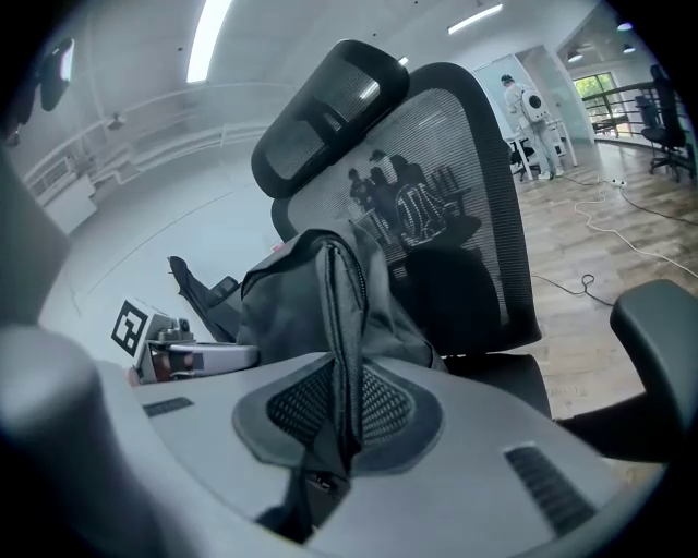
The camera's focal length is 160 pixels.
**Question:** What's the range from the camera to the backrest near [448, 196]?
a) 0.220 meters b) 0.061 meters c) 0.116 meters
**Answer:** a

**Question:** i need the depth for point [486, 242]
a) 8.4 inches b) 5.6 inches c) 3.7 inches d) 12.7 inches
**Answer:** a

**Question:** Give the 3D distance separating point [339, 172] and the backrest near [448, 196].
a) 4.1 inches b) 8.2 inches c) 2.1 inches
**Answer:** b

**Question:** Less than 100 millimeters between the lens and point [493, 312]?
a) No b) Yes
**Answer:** a

